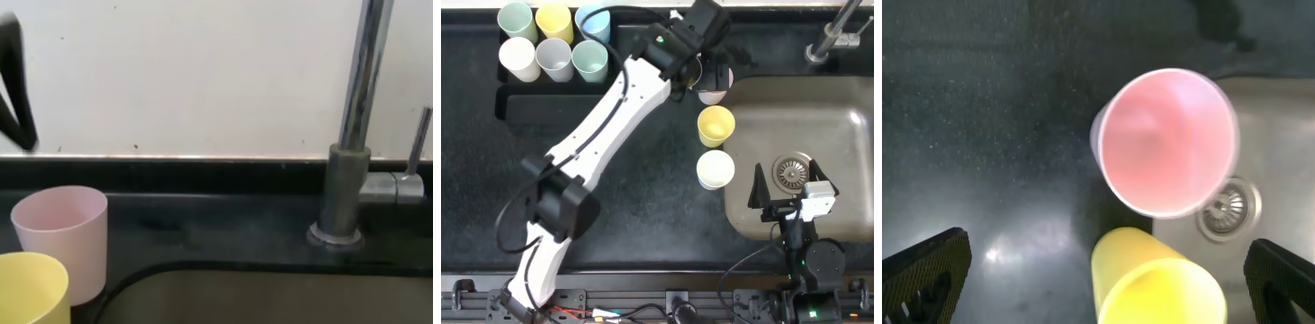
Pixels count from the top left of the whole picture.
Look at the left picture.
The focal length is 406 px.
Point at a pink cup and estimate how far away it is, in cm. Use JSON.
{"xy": [63, 236], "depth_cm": 30.5}
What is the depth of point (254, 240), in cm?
42.8
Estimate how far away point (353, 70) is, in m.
0.38
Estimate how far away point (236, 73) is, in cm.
48.6
